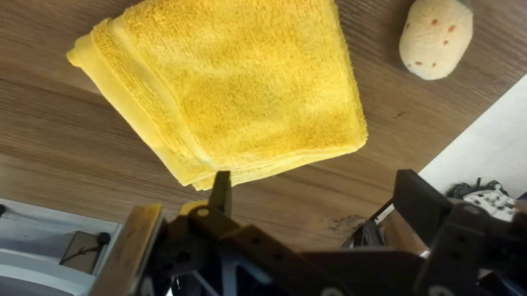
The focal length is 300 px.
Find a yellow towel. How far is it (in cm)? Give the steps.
Pixel: (247, 78)
Opposite edges: (117, 110), (349, 53)
Apparent size = √((349 − 117)² + (110 − 53)²) = 239 px
Physical size ≈ 16.4 cm
Distance from the camera = focal length × physical size / apparent size = 300 × 16.4 / 239 = 20.6 cm
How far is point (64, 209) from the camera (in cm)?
31.2
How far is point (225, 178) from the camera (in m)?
0.143
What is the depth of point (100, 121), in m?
0.247
